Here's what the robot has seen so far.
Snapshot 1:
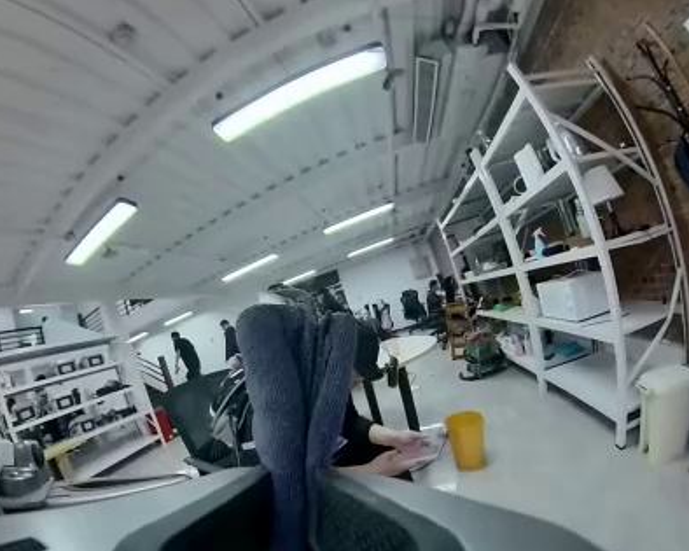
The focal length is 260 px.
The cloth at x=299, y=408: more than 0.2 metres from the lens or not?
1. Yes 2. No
2
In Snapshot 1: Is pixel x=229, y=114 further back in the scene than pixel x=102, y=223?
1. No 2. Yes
1
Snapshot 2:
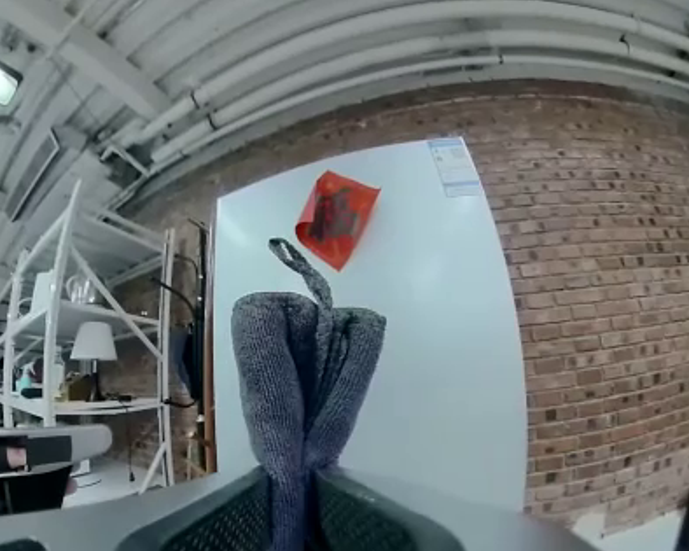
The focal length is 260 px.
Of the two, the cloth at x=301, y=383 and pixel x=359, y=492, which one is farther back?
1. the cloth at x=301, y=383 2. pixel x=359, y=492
1
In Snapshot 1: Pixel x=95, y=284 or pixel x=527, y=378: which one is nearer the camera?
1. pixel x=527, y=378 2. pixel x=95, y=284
1
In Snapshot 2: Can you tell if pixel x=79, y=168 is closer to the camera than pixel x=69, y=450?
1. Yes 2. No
2
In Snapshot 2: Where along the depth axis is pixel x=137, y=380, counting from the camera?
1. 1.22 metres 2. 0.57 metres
1
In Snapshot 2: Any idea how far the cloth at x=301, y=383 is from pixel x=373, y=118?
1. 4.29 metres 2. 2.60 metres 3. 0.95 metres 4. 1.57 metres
4
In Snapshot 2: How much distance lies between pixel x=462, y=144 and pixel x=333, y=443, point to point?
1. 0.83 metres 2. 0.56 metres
2
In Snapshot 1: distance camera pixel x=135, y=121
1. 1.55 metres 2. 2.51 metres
1
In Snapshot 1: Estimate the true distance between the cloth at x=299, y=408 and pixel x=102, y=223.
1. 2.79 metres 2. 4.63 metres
1
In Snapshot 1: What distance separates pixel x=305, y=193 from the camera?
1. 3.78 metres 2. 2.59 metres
1
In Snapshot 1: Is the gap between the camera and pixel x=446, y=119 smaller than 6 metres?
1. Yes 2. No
1
